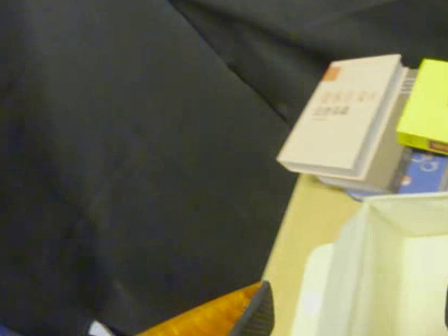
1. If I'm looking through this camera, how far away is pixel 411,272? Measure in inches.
It's 17.0 in away.
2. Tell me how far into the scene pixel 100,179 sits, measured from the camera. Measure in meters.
Depth: 0.868 m.
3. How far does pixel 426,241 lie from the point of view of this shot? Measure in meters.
Pixel 426,241 sits about 0.440 m away.
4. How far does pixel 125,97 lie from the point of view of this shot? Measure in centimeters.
Pixel 125,97 sits about 85.1 cm away.
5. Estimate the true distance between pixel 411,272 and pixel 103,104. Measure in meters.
~0.776 m
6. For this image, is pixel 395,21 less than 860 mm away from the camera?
Yes
